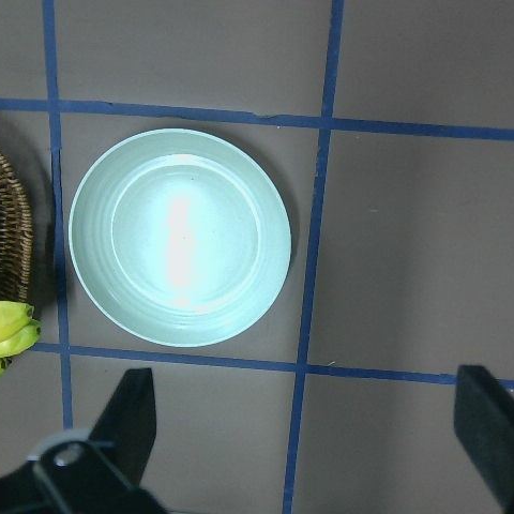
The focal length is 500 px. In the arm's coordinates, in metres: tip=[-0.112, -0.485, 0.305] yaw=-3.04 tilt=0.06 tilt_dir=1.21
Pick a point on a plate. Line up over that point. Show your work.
Plate: at (179, 227)
Where the gripper would land: (296, 212)
Offset right in the picture: about -0.106 m
Offset up in the picture: about -0.011 m
Picture right, in the arm's axes = (cos(yaw), sin(yaw)) = (cos(-3.04), sin(-3.04)) = (-0.995, -0.101)
Picture up, in the arm's axes = (-sin(yaw), cos(yaw)) = (0.101, -0.995)
Move = offset right * picture right + offset up * picture up = -0.106 * (-0.995, -0.101) + (-0.011) * (0.101, -0.995) = (0.104, 0.022) m
Goal = tip + move = (-0.112, -0.485) + (0.104, 0.022) = (-0.008, -0.463) m
Distance to move = sqrt(0.104^2 + 0.022^2) = 0.106 m
Lined up before moving (within 0.02 m)? 0.106 >= 0.02, so no
